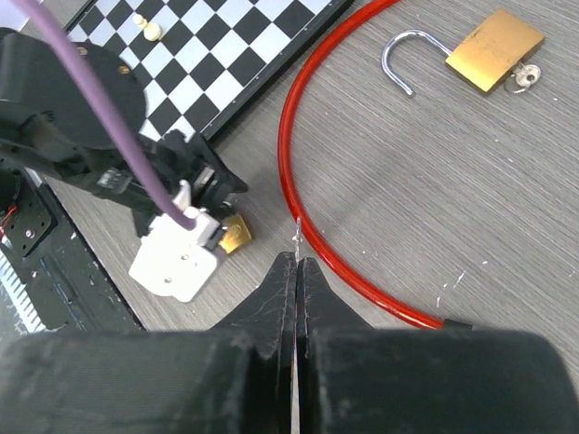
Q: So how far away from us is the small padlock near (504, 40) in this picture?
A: That's 13.8 inches.
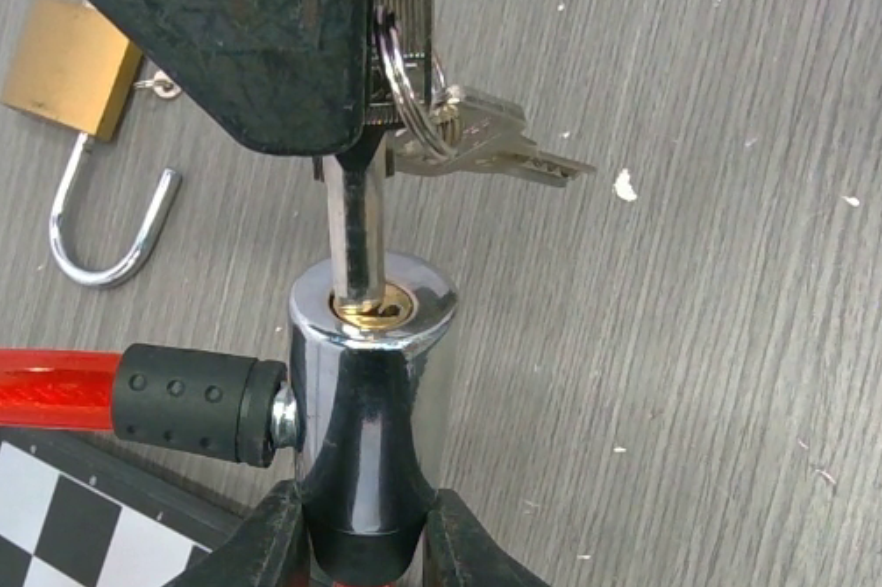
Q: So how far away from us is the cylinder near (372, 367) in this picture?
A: That's 3.9 inches.
